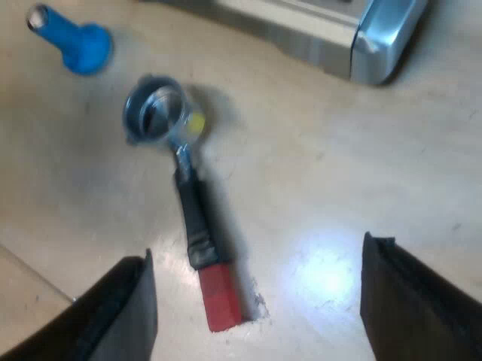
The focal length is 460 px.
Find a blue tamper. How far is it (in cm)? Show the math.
Position in the image: (75, 41)
Endpoints: (28, 27), (112, 58)
Apparent span = √((112 - 28)² + (58 - 27)²) = 90 px
Real span ≈ 7.7 cm
Distance = focal length × real span / apparent span = 460 × 7.7 / 90 = 39.4 cm
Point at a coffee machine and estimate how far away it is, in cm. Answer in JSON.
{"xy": [339, 34], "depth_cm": 31.0}
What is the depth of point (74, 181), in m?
0.43
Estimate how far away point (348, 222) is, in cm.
33.8
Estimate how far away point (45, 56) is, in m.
0.47
